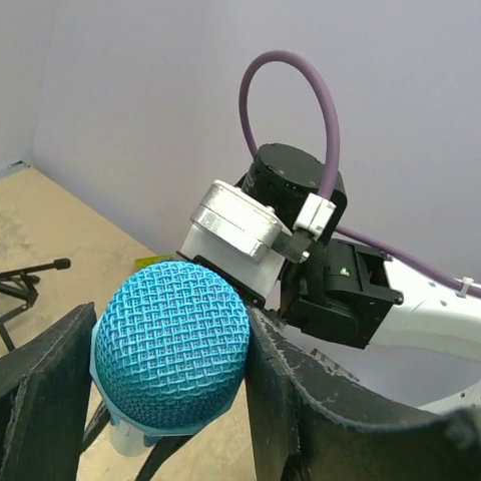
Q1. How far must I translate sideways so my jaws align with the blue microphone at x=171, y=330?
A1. right by 0.2 cm

